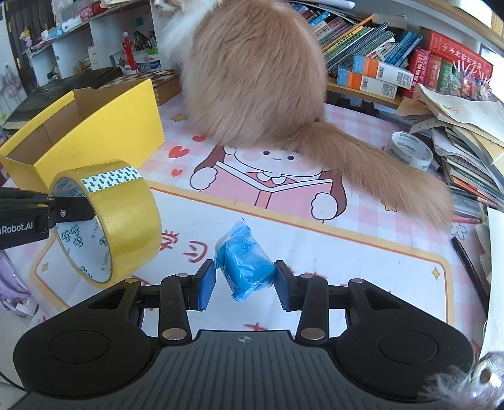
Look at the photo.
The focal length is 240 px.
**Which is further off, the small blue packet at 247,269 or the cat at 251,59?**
The cat lies farther out.

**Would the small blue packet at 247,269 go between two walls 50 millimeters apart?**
yes

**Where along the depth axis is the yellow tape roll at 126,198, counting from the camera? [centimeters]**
11.7 centimeters, roughly.

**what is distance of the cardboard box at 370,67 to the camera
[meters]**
Around 0.387 meters.

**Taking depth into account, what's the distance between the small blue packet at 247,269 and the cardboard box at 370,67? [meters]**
Just about 0.509 meters.

